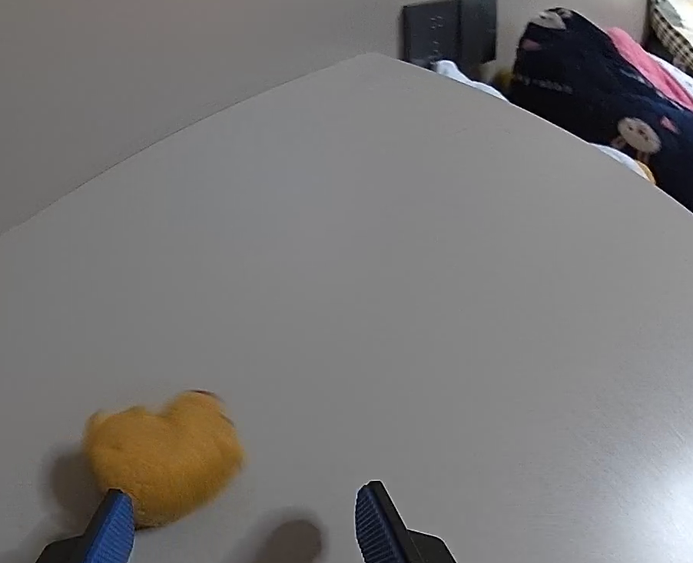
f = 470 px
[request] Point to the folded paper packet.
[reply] folded paper packet not visible
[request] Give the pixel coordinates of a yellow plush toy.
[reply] [163, 453]
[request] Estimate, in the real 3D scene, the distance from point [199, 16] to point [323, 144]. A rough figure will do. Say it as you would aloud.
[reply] eleven centimetres
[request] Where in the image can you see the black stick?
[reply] no black stick in view
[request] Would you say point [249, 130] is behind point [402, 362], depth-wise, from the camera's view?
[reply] yes
